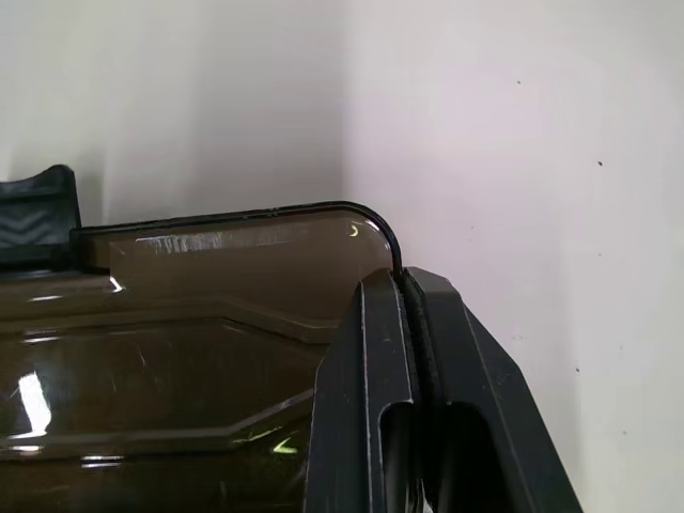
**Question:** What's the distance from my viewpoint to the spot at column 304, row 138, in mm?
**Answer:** 126 mm

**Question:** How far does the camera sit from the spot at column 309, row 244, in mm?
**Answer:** 101 mm

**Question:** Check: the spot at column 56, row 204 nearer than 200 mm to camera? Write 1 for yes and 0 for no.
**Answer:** 1

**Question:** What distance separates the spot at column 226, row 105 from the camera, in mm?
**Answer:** 131 mm

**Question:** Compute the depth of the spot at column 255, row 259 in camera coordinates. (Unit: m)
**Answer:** 0.103 m

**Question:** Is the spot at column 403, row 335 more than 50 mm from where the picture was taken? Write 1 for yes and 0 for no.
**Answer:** 1

